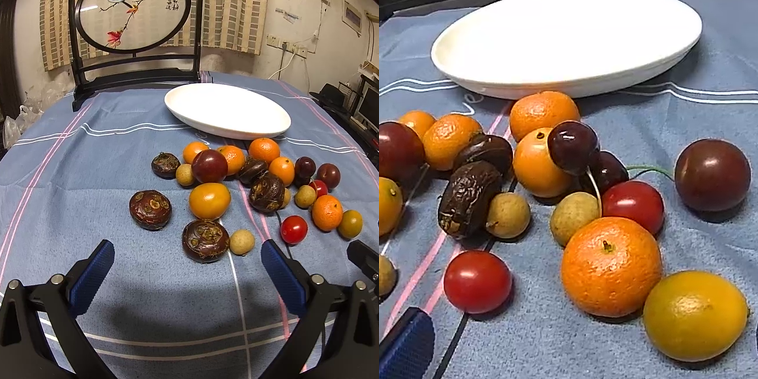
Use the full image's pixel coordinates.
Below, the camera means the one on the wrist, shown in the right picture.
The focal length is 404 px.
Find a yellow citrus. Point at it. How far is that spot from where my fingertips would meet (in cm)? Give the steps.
Where the fingertips would meet: at (599, 307), depth ~ 12.9 cm
Yellow citrus: at (694, 314), depth ~ 13.8 cm
Ahead = object depth - fingertip depth = 13.8 - 12.9 = 0.9 cm
Right of the fingertips ~ 3.4 cm
Down from the fingertips ~ 0.6 cm
Straight-line distance = sqrt(ahead**2 + right**2 + down**2) = sqrt(0.9**2 + 3.4**2 + 0.6**2) = 3.6 cm
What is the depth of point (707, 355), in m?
0.140
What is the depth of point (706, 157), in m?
0.197
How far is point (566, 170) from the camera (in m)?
0.200
